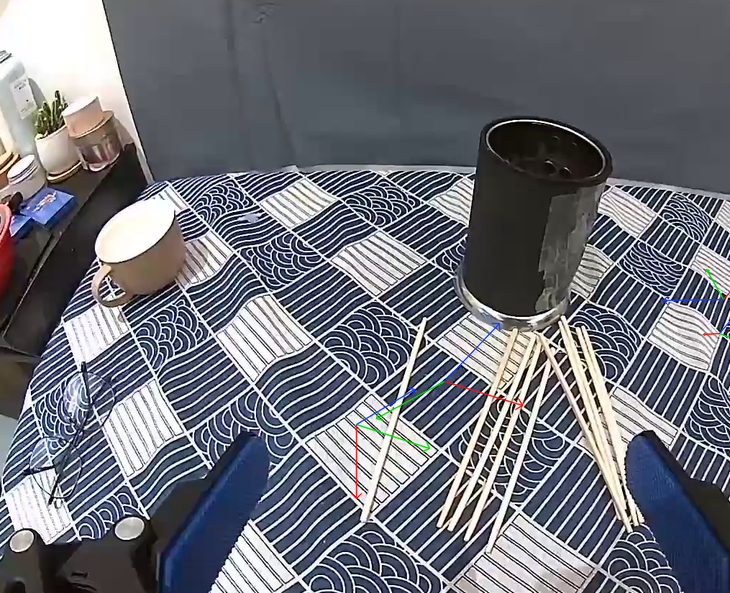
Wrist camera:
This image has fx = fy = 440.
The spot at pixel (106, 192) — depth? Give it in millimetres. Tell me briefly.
The spot at pixel (106, 192) sits about 536 mm away.
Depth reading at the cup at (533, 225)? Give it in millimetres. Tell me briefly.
Approximately 312 mm.
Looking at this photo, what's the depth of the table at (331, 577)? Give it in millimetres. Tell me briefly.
About 263 mm.
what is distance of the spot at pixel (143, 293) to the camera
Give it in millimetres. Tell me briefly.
Looks like 450 mm.
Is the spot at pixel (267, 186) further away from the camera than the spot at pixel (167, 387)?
Yes.
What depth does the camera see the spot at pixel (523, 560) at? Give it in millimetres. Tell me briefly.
Roughly 258 mm from the viewpoint.
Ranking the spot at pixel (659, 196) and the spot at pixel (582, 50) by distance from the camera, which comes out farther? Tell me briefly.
The spot at pixel (659, 196) is further away.
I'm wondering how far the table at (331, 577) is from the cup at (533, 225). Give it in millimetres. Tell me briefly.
The distance is about 296 mm.
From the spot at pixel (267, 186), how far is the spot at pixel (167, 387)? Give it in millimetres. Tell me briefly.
Best guess: 311 mm.
